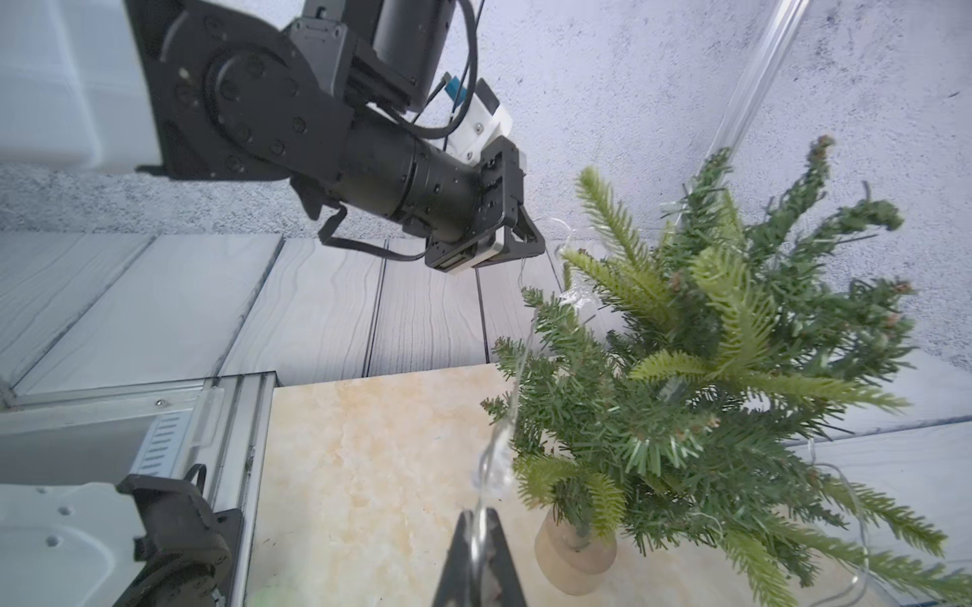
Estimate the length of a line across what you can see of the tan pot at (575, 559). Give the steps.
Actual size ≈ 7.7 cm
Edge pixels: (535, 541), (605, 572)
Apparent size = √((605 - 535)² + (572 - 541)²) = 77 px
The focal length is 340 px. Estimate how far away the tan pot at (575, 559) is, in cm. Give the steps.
Depth = focal length · actual size / apparent size = 340 · 7.7 / 77 = 34.0 cm
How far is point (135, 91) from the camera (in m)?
0.116
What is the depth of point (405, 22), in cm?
17.8
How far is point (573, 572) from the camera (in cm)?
35.6
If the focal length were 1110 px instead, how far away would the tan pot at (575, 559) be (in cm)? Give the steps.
Depth = focal length · actual size / apparent size = 1110 · 7.7 / 77 = 111.0 cm
